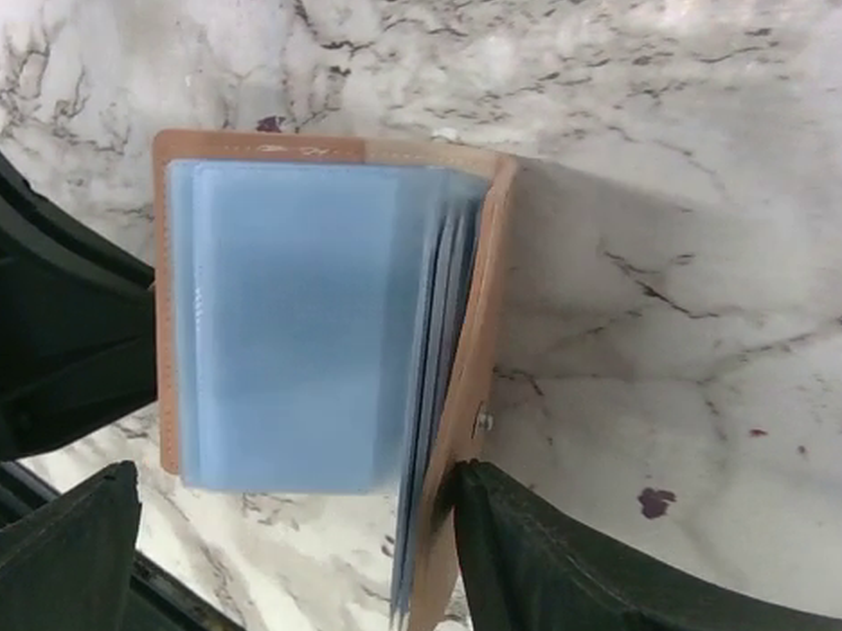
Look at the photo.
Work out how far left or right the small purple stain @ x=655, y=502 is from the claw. 8.8 cm right, roughly.
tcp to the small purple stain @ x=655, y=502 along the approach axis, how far 0.9 cm forward.
